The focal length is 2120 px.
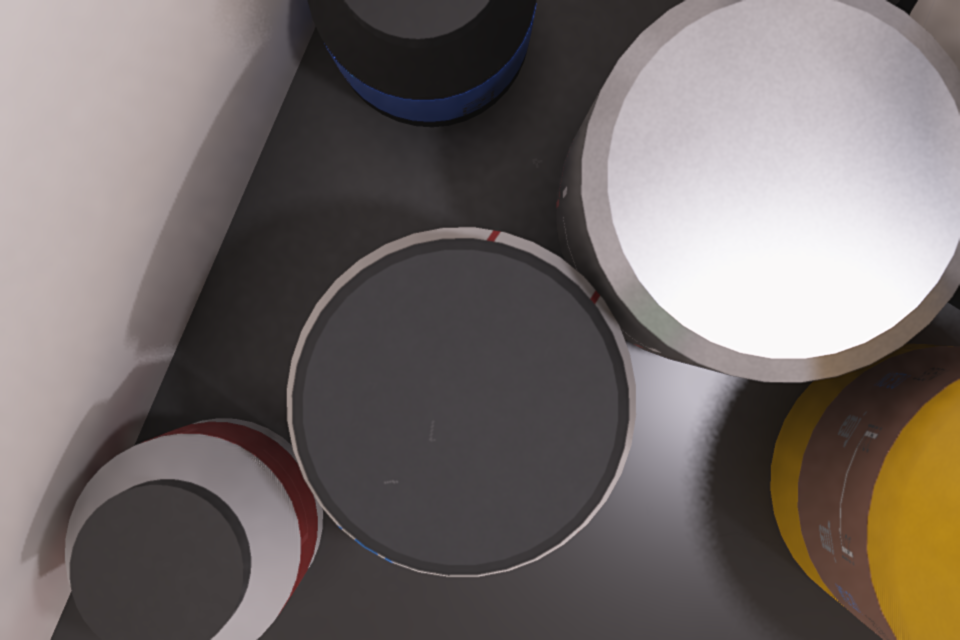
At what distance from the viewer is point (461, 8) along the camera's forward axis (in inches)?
14.19

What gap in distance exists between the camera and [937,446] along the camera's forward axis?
0.319 meters

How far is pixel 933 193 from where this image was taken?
0.337 metres

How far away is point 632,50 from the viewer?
13.41 inches

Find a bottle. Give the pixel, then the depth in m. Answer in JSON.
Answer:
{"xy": [193, 535], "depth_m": 0.364}

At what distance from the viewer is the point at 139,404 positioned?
0.441 m

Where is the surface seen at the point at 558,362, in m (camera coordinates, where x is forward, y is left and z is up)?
(0.348, -0.013, -0.007)

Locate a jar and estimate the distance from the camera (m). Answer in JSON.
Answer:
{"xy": [461, 402], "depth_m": 0.348}

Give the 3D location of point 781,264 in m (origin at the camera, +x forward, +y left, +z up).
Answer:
(0.337, -0.048, 0.009)

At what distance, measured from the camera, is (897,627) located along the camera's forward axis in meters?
0.335

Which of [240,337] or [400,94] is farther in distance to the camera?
[240,337]

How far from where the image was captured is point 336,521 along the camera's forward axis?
0.368m

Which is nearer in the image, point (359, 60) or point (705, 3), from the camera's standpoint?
point (705, 3)

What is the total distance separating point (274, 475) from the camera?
0.402 metres

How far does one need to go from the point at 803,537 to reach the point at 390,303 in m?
0.115

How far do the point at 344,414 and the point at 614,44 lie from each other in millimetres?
144

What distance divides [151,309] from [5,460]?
0.083 meters

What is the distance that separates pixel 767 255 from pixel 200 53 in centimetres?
9.6

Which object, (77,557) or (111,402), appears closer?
(77,557)
